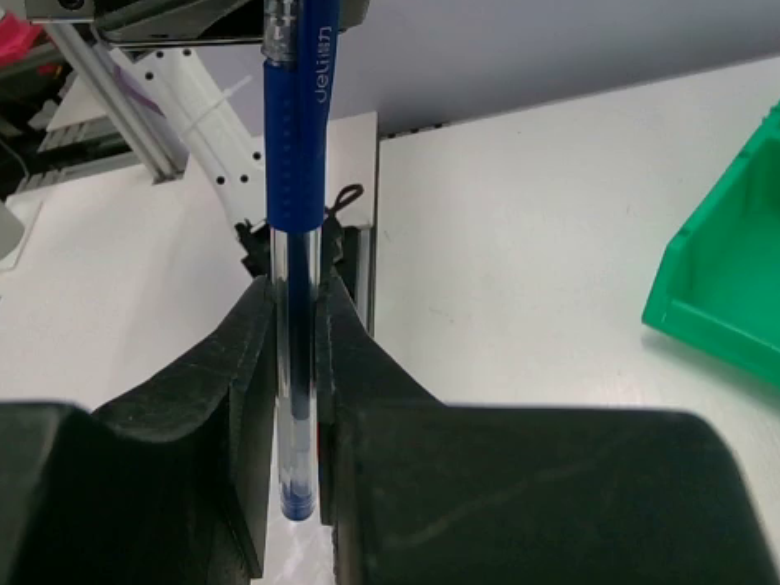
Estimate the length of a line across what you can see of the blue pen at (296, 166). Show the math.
True size ≈ 1.0 cm
Edges: (265, 165), (324, 168)
Apparent size = sqrt((324 - 265)^2 + (168 - 165)^2) = 59 px
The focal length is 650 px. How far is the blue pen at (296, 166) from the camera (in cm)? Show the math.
Distance = focal length * true size / apparent size = 650 * 1.0 / 59 = 11.0 cm
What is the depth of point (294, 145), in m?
0.108
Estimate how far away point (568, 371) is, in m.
0.519
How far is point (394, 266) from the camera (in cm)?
65.7
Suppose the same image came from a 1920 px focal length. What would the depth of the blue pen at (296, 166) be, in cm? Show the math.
Distance = focal length * true size / apparent size = 1920 * 1.0 / 59 = 32.5 cm
